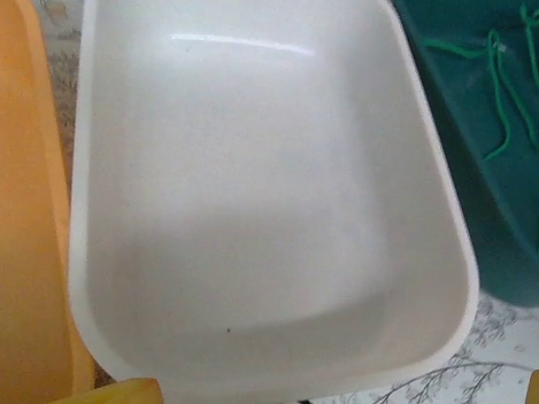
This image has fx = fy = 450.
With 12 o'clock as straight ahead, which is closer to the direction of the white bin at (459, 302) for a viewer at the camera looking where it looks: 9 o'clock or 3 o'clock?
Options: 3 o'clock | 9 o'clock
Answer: 3 o'clock
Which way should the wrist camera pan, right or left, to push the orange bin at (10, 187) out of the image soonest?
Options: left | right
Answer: right
